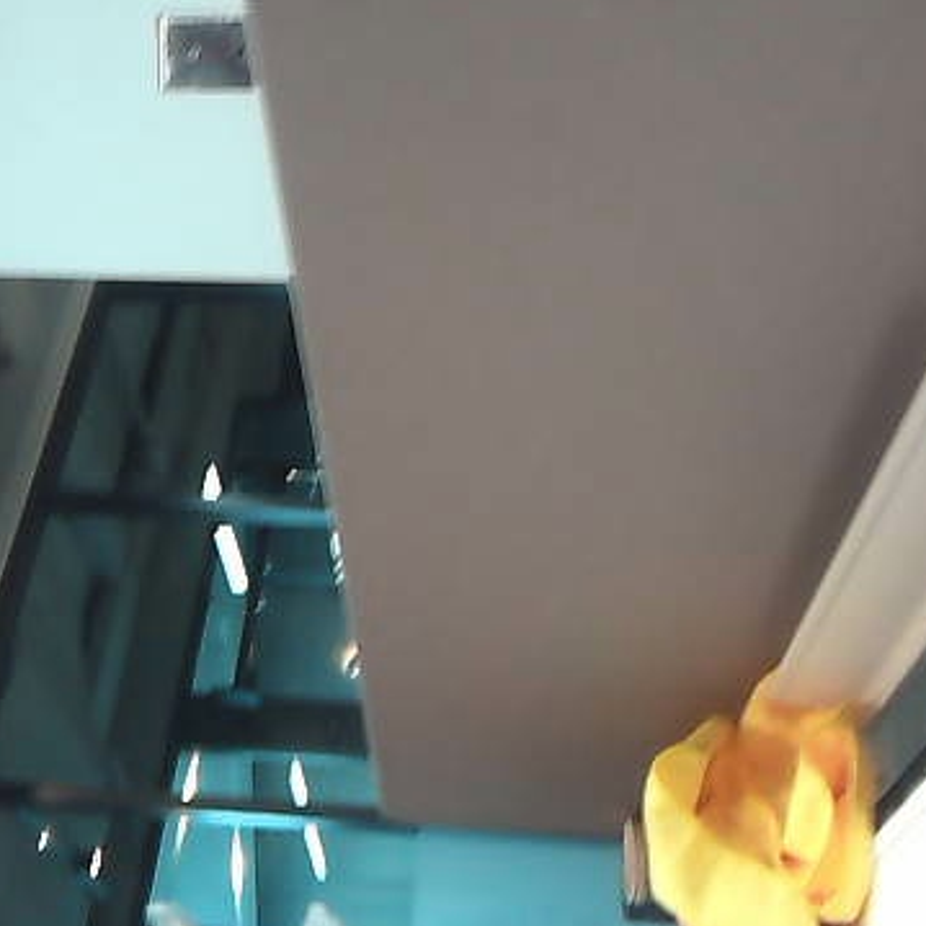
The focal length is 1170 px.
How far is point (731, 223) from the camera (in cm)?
50.6
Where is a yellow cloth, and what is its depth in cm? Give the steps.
Location: (762, 800)
Endpoints: (651, 865), (870, 865)
Span in pixels = 870 - 651 = 219 px
Actual span: about 14.0 cm
Depth = focal length * actual span / span in pixels = 1170 * 14.0 / 219 = 74.8 cm
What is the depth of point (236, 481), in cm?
576.2
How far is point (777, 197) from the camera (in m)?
0.49
